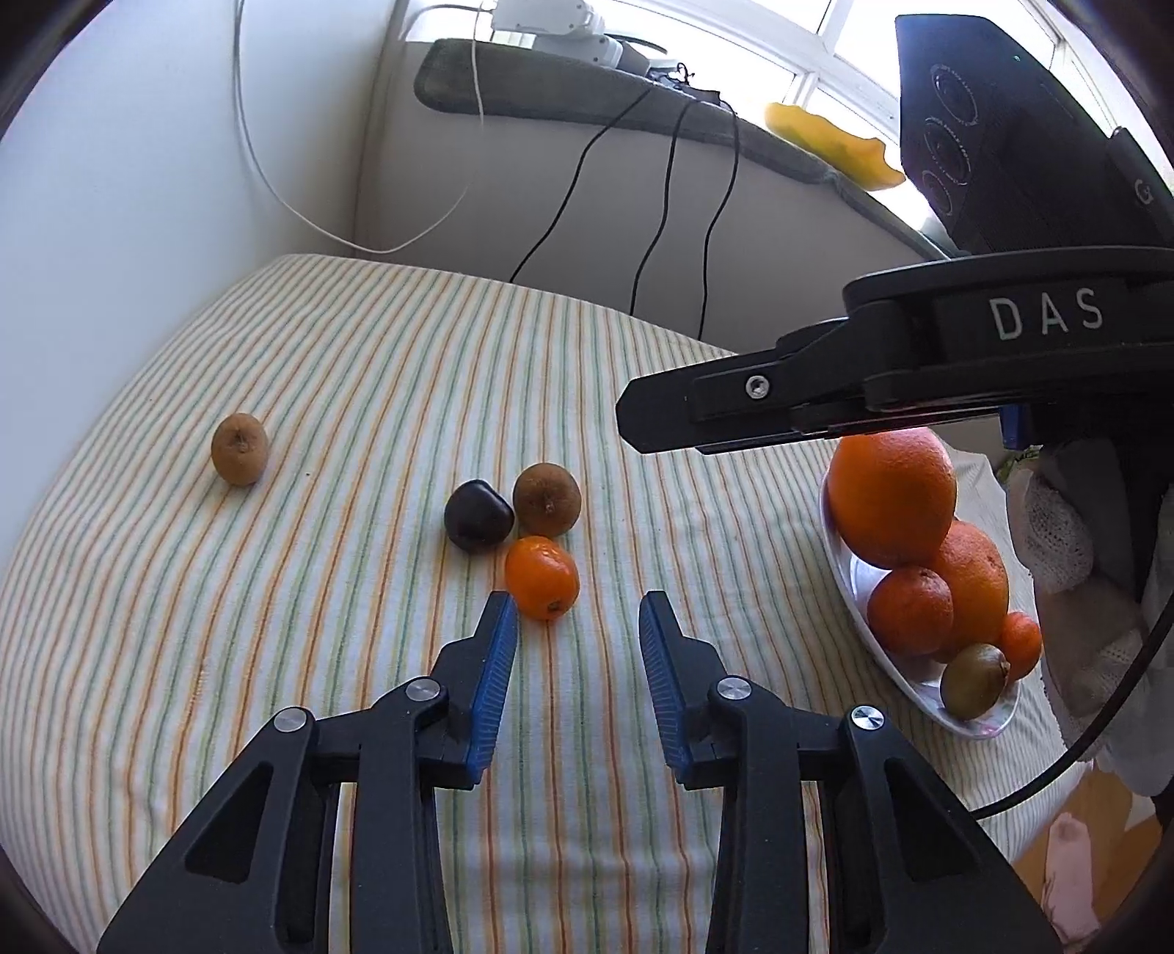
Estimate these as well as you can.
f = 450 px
<question>Suppose the photo fades out column by column, beginning on the right. Is the striped cloth near x=309, y=661 gone before the middle of the picture?</question>
<answer>no</answer>
<question>Does moving the striped cloth near x=309, y=661 to the image centre require increasing its x-coordinate?</question>
<answer>yes</answer>
